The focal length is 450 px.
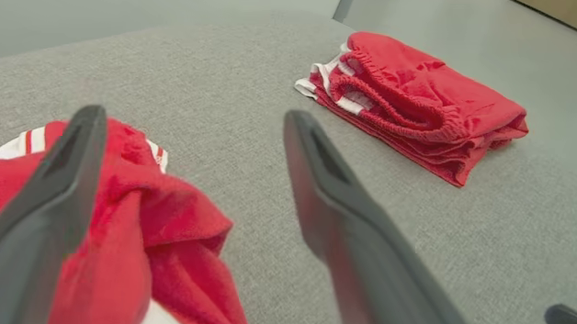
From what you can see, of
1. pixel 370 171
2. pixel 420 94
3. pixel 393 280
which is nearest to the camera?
pixel 393 280

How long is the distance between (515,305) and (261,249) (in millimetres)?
169

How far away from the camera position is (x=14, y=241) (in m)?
0.062

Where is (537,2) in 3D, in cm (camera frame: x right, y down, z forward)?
(118.2, -77.8, 236.2)

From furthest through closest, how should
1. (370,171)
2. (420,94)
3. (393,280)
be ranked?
(420,94)
(370,171)
(393,280)

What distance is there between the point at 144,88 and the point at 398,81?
227 millimetres

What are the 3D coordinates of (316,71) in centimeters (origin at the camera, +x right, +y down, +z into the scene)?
(2.5, -8.1, 40.9)

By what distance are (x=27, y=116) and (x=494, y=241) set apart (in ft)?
1.105

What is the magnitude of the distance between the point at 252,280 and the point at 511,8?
2.515m

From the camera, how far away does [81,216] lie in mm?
78

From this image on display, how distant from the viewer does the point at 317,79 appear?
413mm

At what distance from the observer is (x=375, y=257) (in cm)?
7.6

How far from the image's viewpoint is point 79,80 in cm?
32.2

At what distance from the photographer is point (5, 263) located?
0.059 meters

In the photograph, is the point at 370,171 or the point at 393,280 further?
the point at 370,171

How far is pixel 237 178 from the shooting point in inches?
11.76

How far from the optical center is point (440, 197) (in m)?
0.371

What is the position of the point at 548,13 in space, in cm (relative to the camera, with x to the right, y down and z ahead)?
(122.3, -72.0, 235.7)

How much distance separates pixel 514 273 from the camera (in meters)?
0.346

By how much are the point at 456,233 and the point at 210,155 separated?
6.96 inches

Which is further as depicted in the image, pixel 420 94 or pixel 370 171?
pixel 420 94

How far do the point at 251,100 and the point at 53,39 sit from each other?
0.504m
